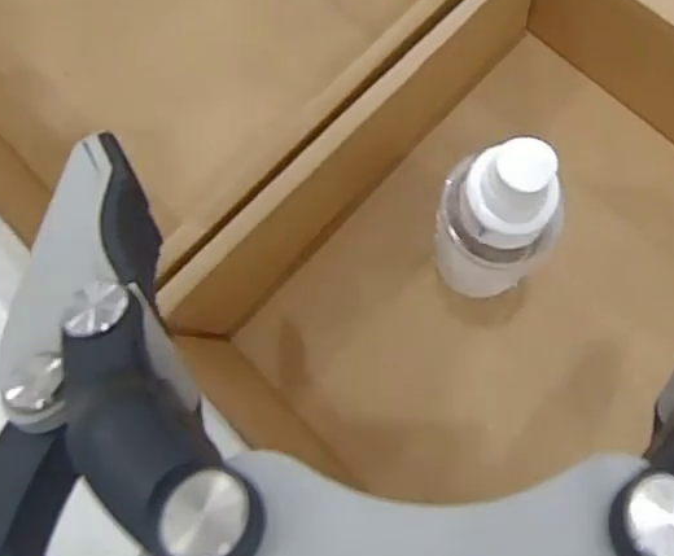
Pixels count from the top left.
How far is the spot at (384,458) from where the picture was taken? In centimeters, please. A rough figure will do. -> about 28 cm
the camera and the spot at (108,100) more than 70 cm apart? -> no
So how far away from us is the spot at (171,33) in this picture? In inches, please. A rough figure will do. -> about 12 in
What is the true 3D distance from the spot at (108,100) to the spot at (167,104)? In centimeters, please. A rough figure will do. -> about 3 cm
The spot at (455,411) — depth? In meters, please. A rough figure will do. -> about 0.27 m
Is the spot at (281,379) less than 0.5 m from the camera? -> yes
